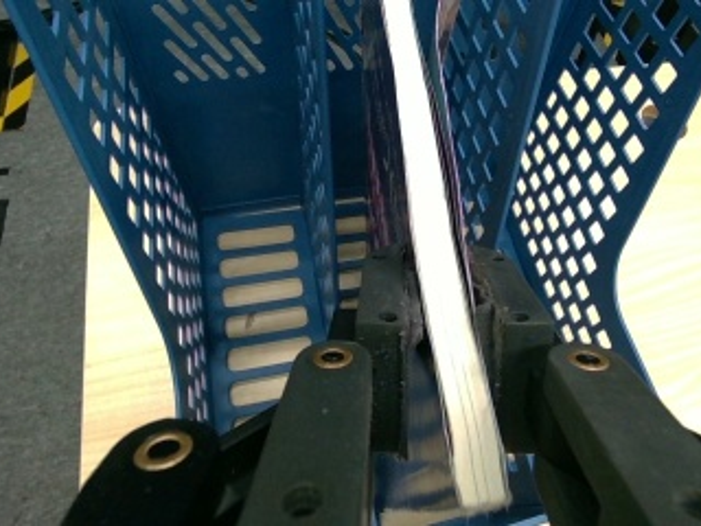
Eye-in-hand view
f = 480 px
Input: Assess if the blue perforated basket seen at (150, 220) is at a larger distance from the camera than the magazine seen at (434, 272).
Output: yes
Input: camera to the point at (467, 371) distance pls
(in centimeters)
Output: roughly 8.0 cm
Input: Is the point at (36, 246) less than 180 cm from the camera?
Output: yes
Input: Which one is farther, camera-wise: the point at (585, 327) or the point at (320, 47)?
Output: the point at (585, 327)
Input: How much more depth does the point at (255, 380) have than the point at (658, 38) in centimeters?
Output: roughly 12.0 cm
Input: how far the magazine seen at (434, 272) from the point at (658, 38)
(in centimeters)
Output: roughly 21.2 cm
